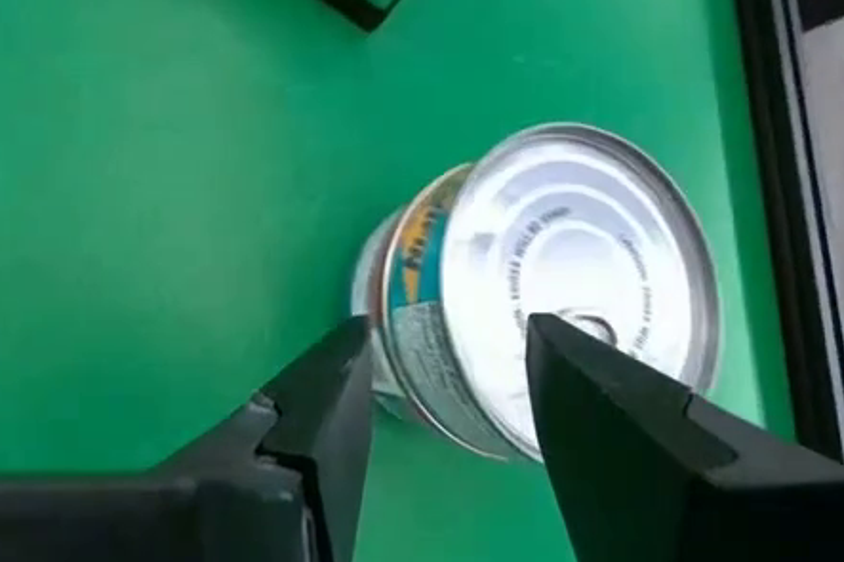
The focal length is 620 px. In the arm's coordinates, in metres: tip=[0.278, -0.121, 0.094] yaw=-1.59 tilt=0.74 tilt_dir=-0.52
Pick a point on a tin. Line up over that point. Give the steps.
Tin: pixel (555, 227)
Spot straight below the gripper: (295, 378)
Offset right in the image ≈ 0.040 m
Offset up in the image ≈ 0.032 m
Image right, in the arm's axes = (cos(yaw), sin(yaw)) = (cos(-1.59), sin(-1.59)) = (-0.019, -1.000)
Image up, in the arm's axes = (-sin(yaw), cos(yaw)) = (1.000, -0.019)
Move = offset right * image right + offset up * image up = 0.040 * (-0.019, -1.000) + 0.032 * (1.000, -0.019) = (0.031, -0.041) m
New position = tip + move = (0.278, -0.121) + (0.031, -0.041) = (0.309, -0.162) m
Distance to move = sqrt(0.031^2 + (-0.041)^2) = 0.051 m
Lined up before the move (within 0.02 m)? 0.051 >= 0.02, so no
